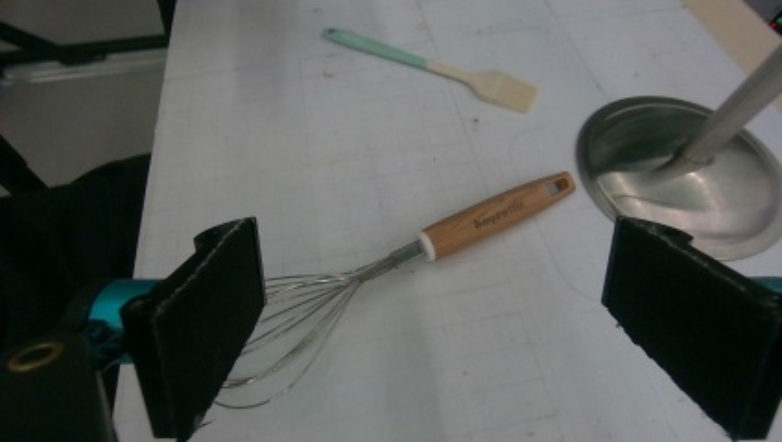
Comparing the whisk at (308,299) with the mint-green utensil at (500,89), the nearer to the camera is the whisk.
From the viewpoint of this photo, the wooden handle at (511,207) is 10 inches away.
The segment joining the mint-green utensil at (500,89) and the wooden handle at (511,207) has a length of 5 inches.
